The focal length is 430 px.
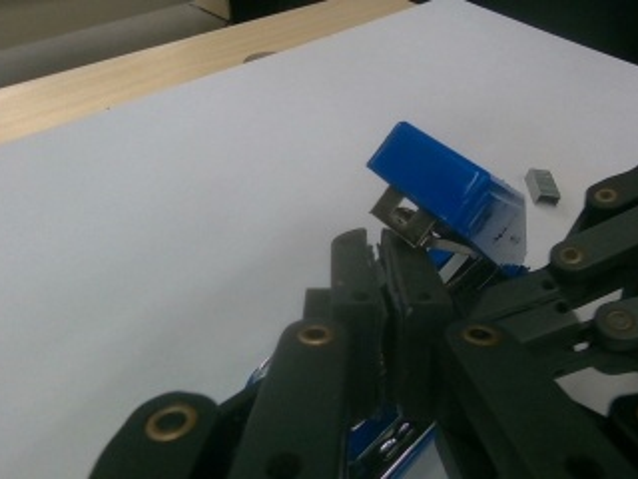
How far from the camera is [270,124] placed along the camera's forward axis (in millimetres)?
275

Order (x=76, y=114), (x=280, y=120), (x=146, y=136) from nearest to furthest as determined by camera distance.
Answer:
(x=146, y=136) < (x=280, y=120) < (x=76, y=114)

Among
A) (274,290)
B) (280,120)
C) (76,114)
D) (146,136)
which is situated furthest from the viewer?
(76,114)

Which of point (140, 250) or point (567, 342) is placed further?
point (140, 250)

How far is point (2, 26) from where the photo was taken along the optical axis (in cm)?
113.7

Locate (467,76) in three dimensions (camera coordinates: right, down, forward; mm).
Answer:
(120, -132, 346)

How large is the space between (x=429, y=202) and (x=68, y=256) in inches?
6.54

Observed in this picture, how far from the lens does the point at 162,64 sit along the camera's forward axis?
1.176ft

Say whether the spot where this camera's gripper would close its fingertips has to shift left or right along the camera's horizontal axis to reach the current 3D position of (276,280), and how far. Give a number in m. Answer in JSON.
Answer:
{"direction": "left", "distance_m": 0.032}

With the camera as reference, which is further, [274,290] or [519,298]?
[274,290]

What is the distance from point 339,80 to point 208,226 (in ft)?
0.57

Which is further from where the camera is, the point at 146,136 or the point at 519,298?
the point at 146,136

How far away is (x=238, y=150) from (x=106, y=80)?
157mm

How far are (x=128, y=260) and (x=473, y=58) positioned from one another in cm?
32.7

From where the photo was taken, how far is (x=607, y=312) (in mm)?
97

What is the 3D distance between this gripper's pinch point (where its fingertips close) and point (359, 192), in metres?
0.13

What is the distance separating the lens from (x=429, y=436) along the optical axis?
0.14 m

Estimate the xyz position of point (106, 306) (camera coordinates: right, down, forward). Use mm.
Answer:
(-85, 27, 176)

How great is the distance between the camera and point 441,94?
322mm

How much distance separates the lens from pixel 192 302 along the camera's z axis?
181 millimetres

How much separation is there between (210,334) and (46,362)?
0.190ft

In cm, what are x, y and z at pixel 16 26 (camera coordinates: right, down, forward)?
(-79.8, -56.2, 115.9)

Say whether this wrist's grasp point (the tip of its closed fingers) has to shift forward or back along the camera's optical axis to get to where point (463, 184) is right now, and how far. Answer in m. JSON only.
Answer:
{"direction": "back", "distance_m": 0.022}

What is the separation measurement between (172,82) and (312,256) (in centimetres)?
21.9

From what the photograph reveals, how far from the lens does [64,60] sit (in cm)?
127.7

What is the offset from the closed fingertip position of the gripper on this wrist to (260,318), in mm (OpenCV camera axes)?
(-37, 25, 66)

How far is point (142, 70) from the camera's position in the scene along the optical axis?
34.9 cm
